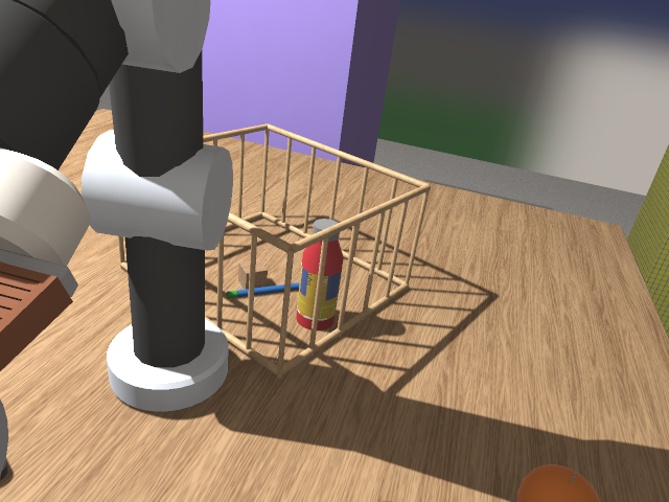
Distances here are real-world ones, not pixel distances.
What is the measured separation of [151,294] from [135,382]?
87 millimetres

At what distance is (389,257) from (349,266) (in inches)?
9.45

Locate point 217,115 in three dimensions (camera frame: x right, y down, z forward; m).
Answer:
(-0.308, -0.358, 1.397)

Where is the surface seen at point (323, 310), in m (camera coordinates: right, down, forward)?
(-0.013, 0.069, 0.612)

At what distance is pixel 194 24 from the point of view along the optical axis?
0.954 ft

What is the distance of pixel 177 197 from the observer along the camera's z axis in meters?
0.399

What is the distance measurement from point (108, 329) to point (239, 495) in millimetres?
258

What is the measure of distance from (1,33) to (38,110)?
30mm

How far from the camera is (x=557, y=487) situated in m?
0.400

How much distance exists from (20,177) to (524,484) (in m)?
0.412

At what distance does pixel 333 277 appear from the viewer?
0.595 metres

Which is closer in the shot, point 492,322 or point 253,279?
point 253,279

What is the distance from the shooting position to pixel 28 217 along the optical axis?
7.02 inches

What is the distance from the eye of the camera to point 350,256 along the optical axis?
56.8cm

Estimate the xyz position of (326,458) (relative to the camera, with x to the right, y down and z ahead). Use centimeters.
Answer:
(-0.7, 18.4, 46.7)

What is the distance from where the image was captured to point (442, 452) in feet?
1.603

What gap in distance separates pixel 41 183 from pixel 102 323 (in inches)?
17.68

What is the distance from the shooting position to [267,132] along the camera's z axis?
802 millimetres

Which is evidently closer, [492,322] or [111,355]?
[111,355]

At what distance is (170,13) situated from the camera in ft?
0.843
